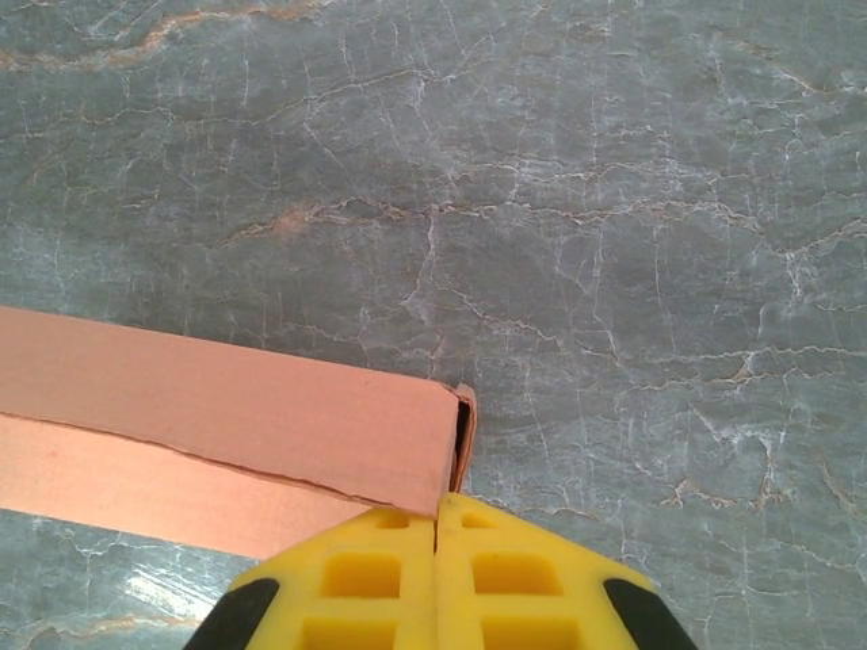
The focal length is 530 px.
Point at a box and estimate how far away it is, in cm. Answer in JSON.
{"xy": [179, 439], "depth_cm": 9.9}
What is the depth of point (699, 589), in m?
0.200
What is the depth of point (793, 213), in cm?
21.4
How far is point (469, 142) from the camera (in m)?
0.228
